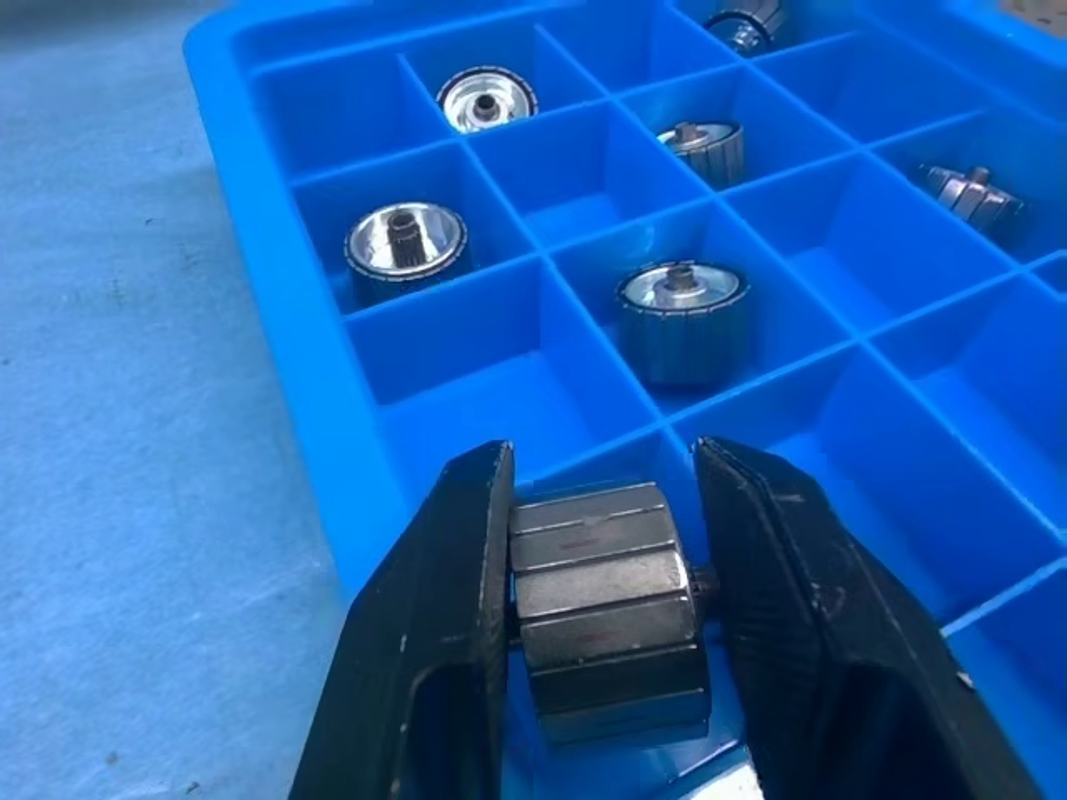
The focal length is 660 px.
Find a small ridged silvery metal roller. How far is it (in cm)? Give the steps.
Position in the image: (684, 334)
Opposite edges: (621, 323), (747, 323)
Apparent size = 747 - 621 = 126 px
Actual size ≈ 3.1 cm
Depth = focal length · actual size / apparent size = 660 · 3.1 / 126 = 16.2 cm
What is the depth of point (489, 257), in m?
0.18
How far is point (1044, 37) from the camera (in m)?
0.18
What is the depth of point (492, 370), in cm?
17.5
